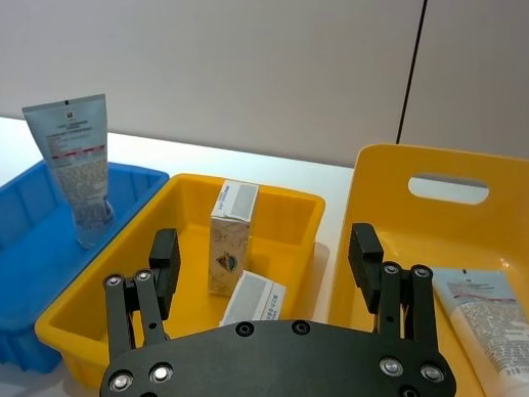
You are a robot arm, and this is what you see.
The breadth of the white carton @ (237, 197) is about 3.1 centimeters.
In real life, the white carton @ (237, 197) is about 10.6 centimeters long.
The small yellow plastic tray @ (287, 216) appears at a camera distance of 43.2 centimeters.
